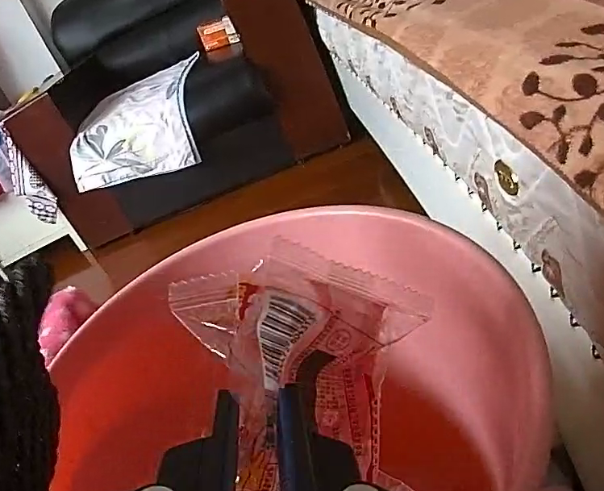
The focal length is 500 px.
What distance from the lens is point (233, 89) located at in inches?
50.31

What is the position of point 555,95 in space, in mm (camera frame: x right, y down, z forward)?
(181, -107, 309)

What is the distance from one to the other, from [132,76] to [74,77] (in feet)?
0.79

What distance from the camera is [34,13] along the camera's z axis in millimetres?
1658

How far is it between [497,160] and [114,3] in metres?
1.62

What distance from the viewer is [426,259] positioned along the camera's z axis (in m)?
0.21

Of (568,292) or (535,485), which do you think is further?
(568,292)

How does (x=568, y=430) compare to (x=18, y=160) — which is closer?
(x=568, y=430)

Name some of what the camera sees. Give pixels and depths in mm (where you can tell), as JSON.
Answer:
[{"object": "clear plastic wrapper", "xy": [302, 325]}, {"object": "pink basin", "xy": [495, 309], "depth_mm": 171}]

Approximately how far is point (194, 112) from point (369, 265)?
114.8cm

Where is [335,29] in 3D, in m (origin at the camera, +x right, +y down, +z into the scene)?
(0.081, -0.483, 1.038)

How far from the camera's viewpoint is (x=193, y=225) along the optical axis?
55.54 inches

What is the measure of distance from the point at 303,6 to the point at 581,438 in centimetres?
117.5

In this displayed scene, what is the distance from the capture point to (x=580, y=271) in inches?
13.45

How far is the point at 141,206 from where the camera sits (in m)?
1.43

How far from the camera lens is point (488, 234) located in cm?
57.4

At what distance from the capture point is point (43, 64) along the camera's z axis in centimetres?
171.9

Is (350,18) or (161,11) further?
(161,11)
